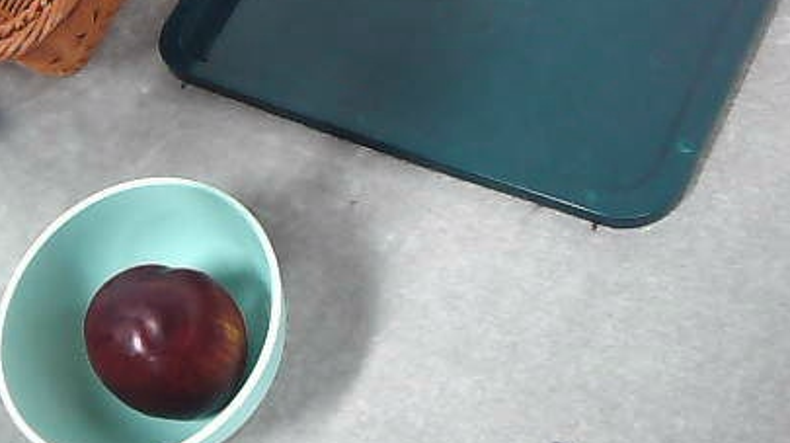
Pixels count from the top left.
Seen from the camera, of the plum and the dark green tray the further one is the dark green tray.
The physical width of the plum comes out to 6.3 centimeters.
